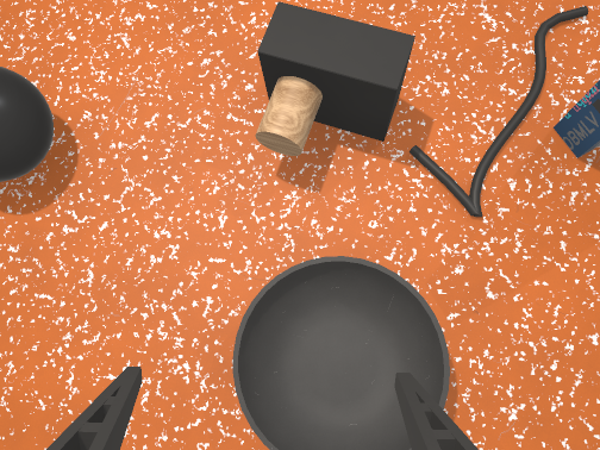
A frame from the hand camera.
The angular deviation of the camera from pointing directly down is 15 degrees.
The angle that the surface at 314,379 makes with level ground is 0 degrees.
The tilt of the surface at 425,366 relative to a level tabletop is 53 degrees.
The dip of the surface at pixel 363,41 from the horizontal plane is 0 degrees.
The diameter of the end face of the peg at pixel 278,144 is 30 millimetres.
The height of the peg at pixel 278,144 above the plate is 38 millimetres.
